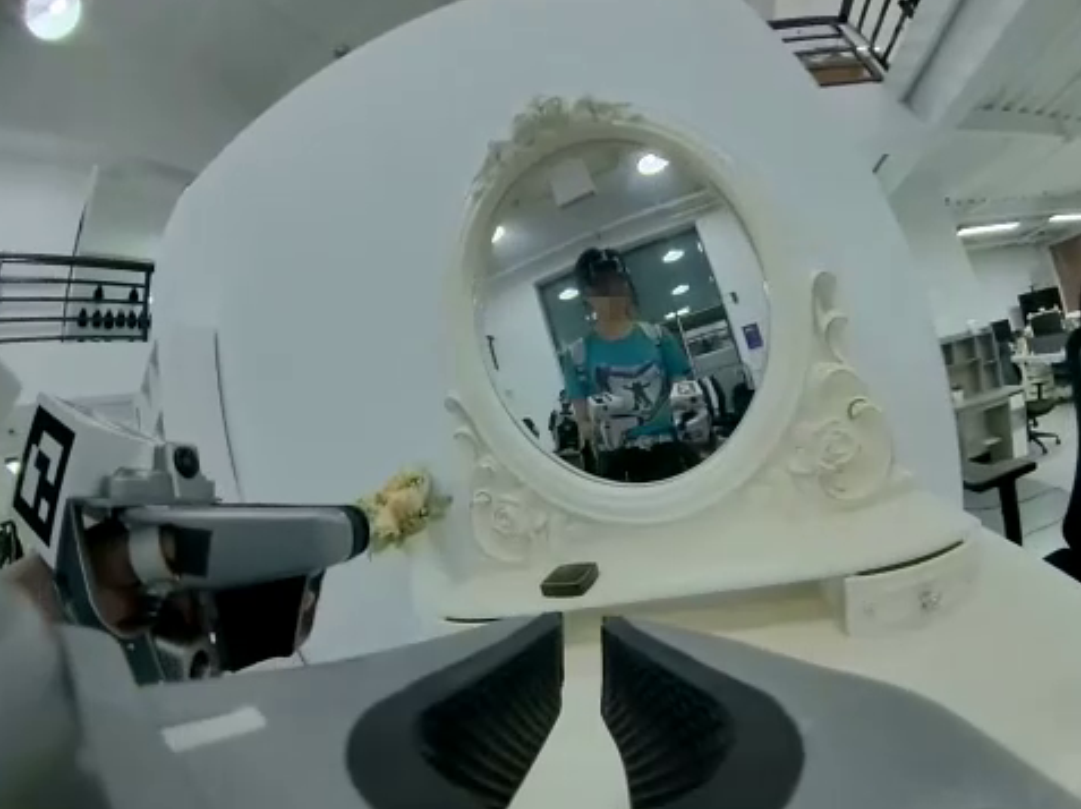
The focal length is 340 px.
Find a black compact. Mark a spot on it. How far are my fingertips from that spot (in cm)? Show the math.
Where the fingertips would meet: at (560, 609), depth ≈ 10.7 cm
Black compact: at (572, 583), depth ≈ 42.5 cm
Forward = object depth - fingertip depth = 42.5 - 10.7 = 31.8 cm
Right of the fingertips ≈ -0.5 cm
Down from the fingertips ≈ 12.2 cm
Straight-line distance = sqrt(forward^2 + right^2 + down^2) = sqrt(31.8^2 + (-0.5)^2 + 12.2^2) = 34.1 cm
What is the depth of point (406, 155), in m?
0.557
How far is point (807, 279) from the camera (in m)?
0.364
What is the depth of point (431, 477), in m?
0.610
